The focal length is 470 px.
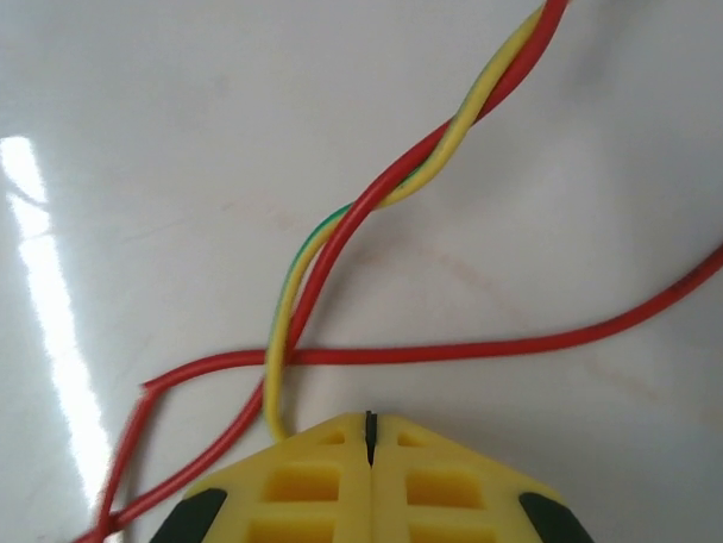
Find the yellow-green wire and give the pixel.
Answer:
[281, 331]

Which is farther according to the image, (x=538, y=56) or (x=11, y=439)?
(x=11, y=439)

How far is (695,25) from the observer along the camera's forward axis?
99 millimetres

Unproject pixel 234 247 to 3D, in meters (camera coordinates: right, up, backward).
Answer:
(-0.027, 0.005, -0.098)

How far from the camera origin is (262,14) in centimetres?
10.0

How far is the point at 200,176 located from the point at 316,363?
46mm

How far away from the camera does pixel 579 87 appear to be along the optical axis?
3.89 inches

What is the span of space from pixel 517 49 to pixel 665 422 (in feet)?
0.265

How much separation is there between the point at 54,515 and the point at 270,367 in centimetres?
5.6

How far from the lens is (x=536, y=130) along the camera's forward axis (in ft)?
0.323

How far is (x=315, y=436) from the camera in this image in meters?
0.081

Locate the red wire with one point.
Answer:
(558, 337)

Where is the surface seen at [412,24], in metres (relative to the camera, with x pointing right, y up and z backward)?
(0.011, 0.053, -0.100)

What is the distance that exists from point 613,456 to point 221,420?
0.269 feet

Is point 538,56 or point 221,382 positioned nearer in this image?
point 538,56

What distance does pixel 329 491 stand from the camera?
0.242ft

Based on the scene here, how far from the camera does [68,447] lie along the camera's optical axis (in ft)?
0.319

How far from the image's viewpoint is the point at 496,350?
96 millimetres
